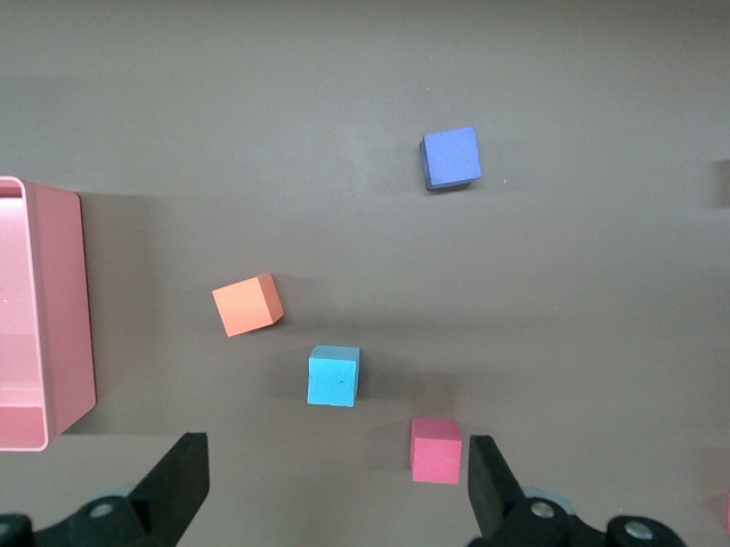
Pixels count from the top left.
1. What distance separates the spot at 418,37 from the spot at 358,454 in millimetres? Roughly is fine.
557 mm
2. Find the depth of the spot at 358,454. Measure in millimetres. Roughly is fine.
619 mm
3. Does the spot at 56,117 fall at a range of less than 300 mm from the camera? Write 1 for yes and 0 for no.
0
